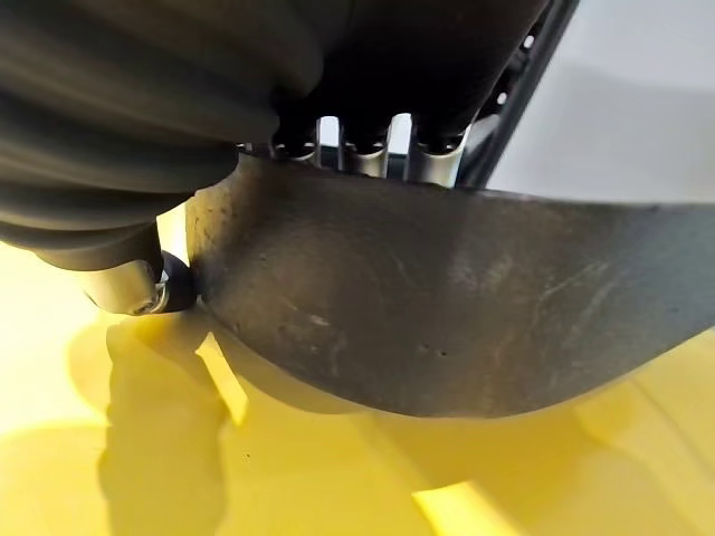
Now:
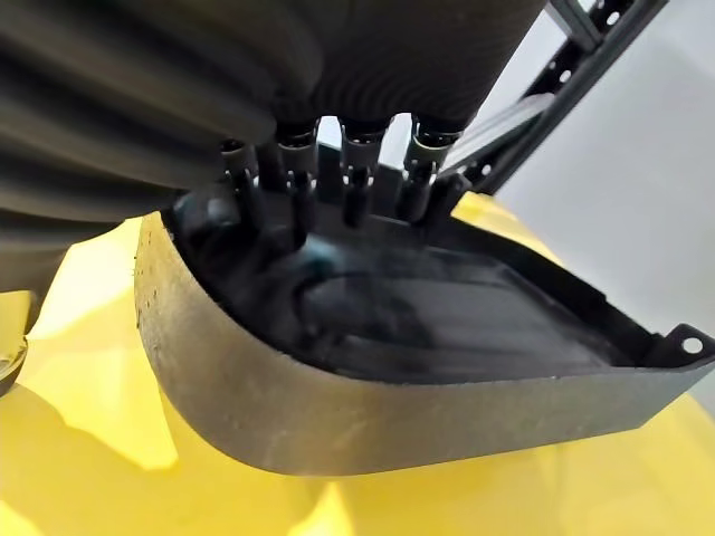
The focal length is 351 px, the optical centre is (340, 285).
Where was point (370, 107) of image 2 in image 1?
on the gripper
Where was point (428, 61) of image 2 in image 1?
on the gripper
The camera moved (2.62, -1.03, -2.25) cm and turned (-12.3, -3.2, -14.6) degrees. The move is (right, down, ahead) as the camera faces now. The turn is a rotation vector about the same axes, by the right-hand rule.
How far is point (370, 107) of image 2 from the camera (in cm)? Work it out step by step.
Match in image 1: it moves with the camera, so can't triangulate
Depth by eye: about 8.7 cm
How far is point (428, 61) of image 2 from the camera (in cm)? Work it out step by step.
Match in image 1: it moves with the camera, so can't triangulate
Depth by eye: about 7.5 cm
